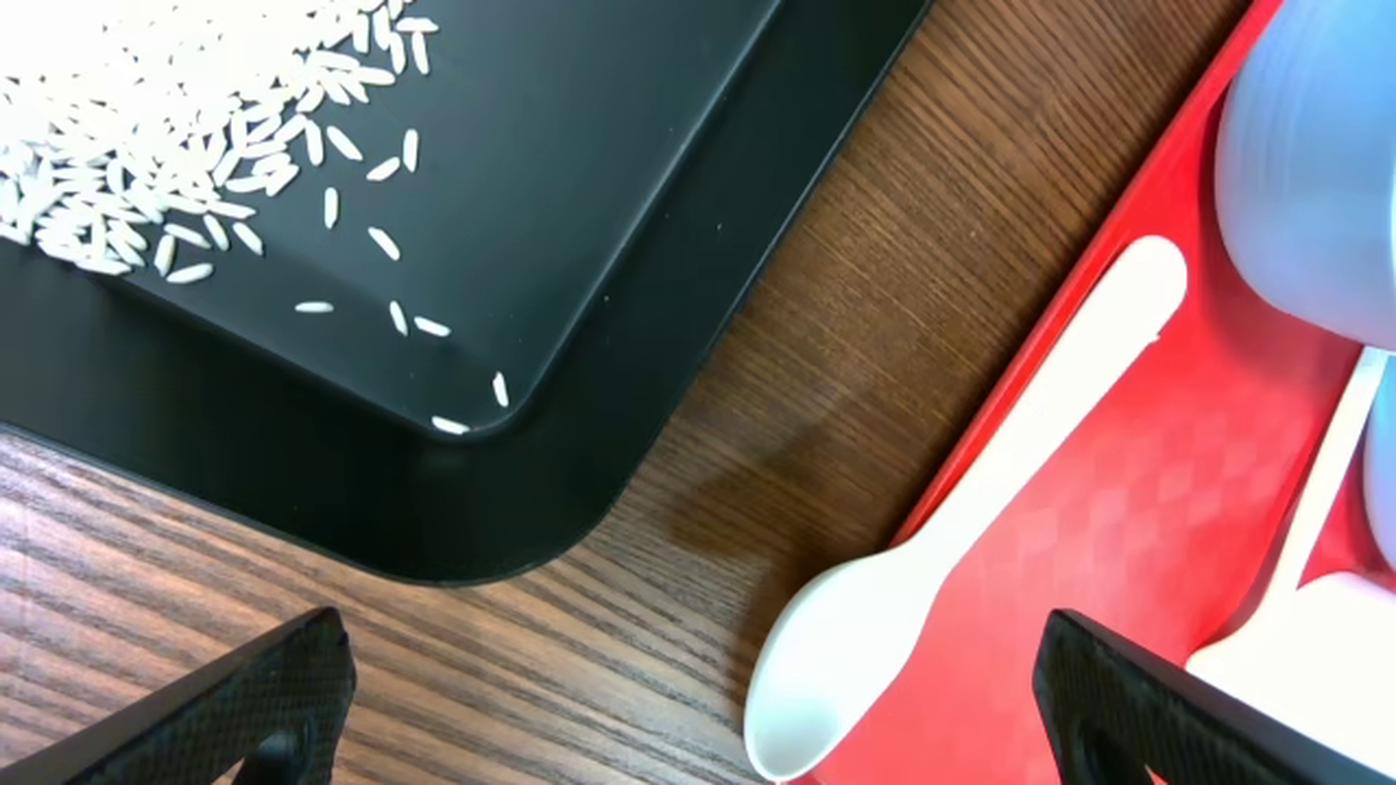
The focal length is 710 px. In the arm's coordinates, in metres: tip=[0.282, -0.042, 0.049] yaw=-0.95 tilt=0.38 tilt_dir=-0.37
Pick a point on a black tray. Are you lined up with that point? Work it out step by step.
Black tray: pixel (138, 389)
Going straight down, the gripper lands at: (603, 483)
Gap right in the image ≈ -0.071 m
Gap up in the image ≈ 0.031 m
Image right, in the arm's axes = (cos(yaw), sin(yaw)) = (cos(-0.95), sin(-0.95)) = (0.582, -0.813)
Image up, in the arm's axes = (-sin(yaw), cos(yaw)) = (0.813, 0.582)
Move = gap right × image right + gap up × image up = -0.071 × (0.582, -0.813) + 0.031 × (0.813, 0.582) = (-0.016, 0.076) m
Target = tip + move = (0.282, -0.042) + (-0.016, 0.076) = (0.266, 0.034) m
Distance to move = √((-0.016)² + 0.076²) = 0.078 m
Lined up (within 0.02 m)? 0.078 ≥ 0.02, so no
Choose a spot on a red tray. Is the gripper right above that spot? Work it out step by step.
Red tray: pixel (1130, 537)
Going straight down, the gripper lands at: (603, 483)
Gap right in the image ≈ 0.156 m
Gap up in the image ≈ -0.035 m
Image right, in the arm's axes = (cos(yaw), sin(yaw)) = (cos(-0.95), sin(-0.95)) = (0.582, -0.813)
Image up, in the arm's axes = (-sin(yaw), cos(yaw)) = (0.813, 0.582)
Move = gap right × image right + gap up × image up = 0.156 × (0.582, -0.813) + (-0.035) × (0.813, 0.582) = (0.062, -0.147) m
Target = tip + move = (0.282, -0.042) + (0.062, -0.147) = (0.344, -0.189) m
Distance to move = √(0.062² + (-0.147)²) = 0.160 m
Lined up (within 0.02 m)? 0.160 ≥ 0.02, so no
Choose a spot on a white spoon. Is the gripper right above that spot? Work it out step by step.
White spoon: pixel (845, 631)
Going straight down, the gripper lands at: (603, 483)
Gap right in the image ≈ 0.056 m
Gap up in the image ≈ -0.041 m
Image right, in the arm's axes = (cos(yaw), sin(yaw)) = (cos(-0.95), sin(-0.95)) = (0.582, -0.813)
Image up, in the arm's axes = (-sin(yaw), cos(yaw)) = (0.813, 0.582)
Move = gap right × image right + gap up × image up = 0.056 × (0.582, -0.813) + (-0.041) × (0.813, 0.582) = (-0.001, -0.069) m
Target = tip + move = (0.282, -0.042) + (-0.001, -0.069) = (0.281, -0.111) m
Distance to move = √((-0.001)² + (-0.069)²) = 0.069 m
Lined up (within 0.02 m)? 0.069 ≥ 0.02, so no
